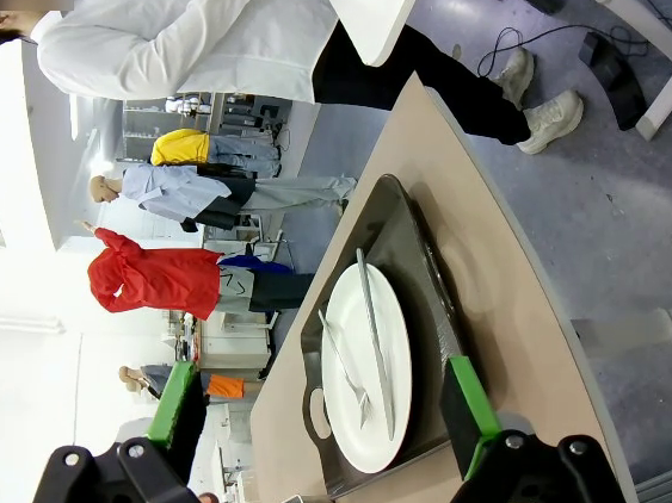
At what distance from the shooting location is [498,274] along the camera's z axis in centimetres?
33.5

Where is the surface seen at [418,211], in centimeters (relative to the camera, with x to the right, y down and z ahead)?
(8.8, -4.3, 45.4)

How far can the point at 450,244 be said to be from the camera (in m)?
0.40

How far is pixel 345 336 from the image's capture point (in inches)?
23.03

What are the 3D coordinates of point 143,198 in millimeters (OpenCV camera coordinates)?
(-1216, -339, 2539)

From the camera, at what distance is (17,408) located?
400.7 cm

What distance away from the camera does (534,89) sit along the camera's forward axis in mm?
1331

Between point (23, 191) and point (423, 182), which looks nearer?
point (423, 182)

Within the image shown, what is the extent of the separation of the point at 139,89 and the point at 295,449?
799 millimetres

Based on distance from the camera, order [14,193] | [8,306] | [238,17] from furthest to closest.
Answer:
[8,306] > [14,193] > [238,17]

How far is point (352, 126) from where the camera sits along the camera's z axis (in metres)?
2.83

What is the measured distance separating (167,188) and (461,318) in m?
2.47

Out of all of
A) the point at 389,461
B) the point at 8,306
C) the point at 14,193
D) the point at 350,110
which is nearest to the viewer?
the point at 389,461

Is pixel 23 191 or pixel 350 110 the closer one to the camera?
pixel 350 110

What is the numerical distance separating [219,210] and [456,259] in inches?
91.14

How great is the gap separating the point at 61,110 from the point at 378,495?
4.51 meters

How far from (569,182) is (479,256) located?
3.422 feet

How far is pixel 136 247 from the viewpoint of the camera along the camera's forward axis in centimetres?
266.0

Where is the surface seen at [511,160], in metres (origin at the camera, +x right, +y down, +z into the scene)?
(0.628, -0.328, 1.439)

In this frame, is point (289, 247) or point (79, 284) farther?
point (79, 284)

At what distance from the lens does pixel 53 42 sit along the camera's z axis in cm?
67.9

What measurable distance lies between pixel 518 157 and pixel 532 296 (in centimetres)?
126.6

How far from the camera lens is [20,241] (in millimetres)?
3904
